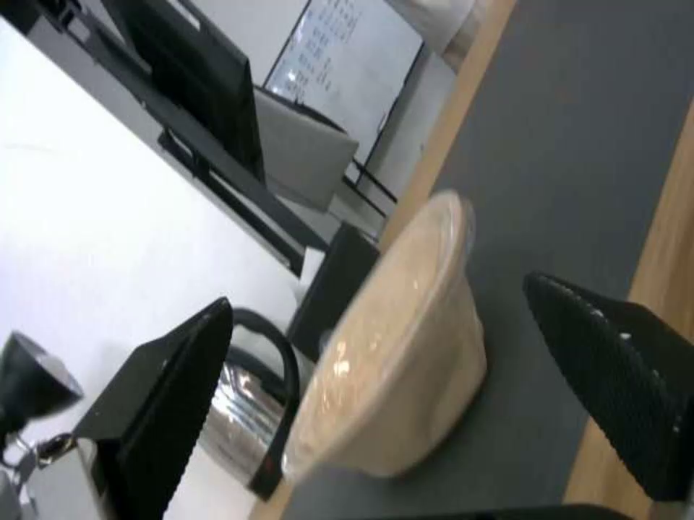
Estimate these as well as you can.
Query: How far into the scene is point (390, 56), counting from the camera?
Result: 3.08 metres
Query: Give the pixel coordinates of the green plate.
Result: Not visible
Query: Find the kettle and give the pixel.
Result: (246, 412)
